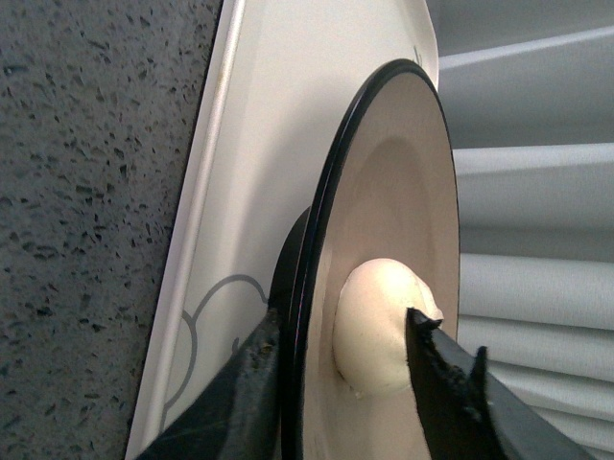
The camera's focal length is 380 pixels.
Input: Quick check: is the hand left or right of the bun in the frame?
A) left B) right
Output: A
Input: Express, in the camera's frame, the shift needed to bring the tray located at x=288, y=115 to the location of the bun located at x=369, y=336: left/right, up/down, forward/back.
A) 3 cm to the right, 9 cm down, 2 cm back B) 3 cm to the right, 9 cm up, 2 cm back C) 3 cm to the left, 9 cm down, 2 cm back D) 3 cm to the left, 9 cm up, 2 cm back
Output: A
